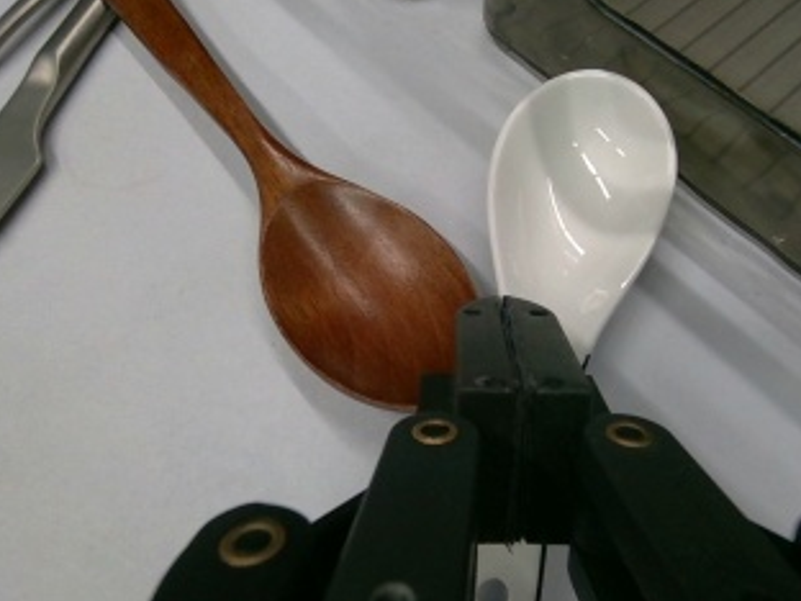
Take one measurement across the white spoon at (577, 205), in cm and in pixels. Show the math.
Physical span: about 4.2 cm
Opposite edges: (492, 163), (652, 243)
Span in pixels = sqrt((652 - 492)^2 + (243 - 163)^2) = 179 px
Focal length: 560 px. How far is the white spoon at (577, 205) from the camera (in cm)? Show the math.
Distance from the camera = focal length * physical span / span in pixels = 560 * 4.2 / 179 = 13.1 cm
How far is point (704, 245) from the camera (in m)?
0.137
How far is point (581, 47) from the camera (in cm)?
13.8
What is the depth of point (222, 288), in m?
0.138
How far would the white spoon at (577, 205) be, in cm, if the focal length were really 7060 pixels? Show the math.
Distance from the camera = focal length * physical span / span in pixels = 7060 * 4.2 / 179 = 165.7 cm
